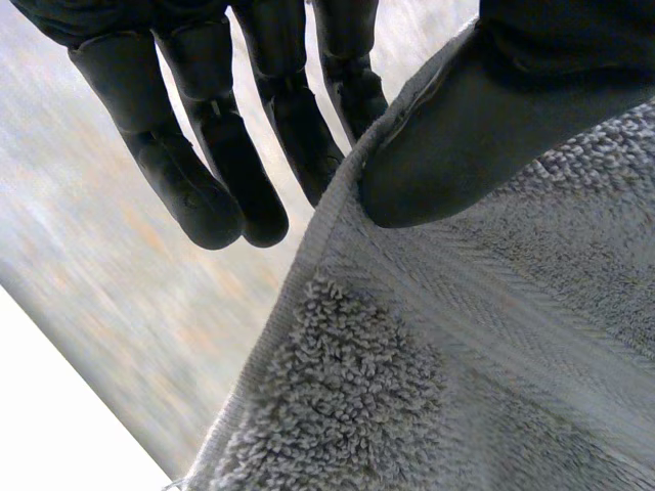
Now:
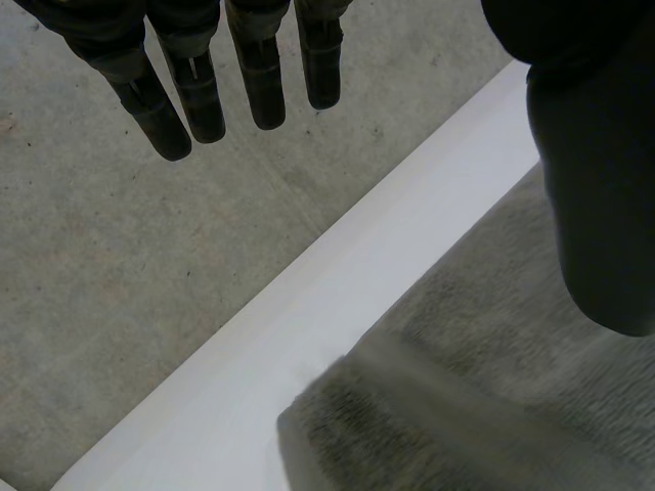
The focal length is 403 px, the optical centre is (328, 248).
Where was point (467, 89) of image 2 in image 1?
out of view
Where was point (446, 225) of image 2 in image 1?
out of view
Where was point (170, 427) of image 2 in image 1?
out of view
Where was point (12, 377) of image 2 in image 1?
out of view
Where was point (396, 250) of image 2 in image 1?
out of view
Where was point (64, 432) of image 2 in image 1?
out of view
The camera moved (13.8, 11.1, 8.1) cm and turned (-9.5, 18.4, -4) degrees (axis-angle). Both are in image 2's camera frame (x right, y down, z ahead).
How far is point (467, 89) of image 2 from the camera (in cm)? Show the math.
Same point in image 1: out of view, so can't triangulate
Depth by eye ≈ 83.5 cm
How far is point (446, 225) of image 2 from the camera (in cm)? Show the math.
Same point in image 1: out of view, so can't triangulate
Depth by eye ≈ 40.2 cm
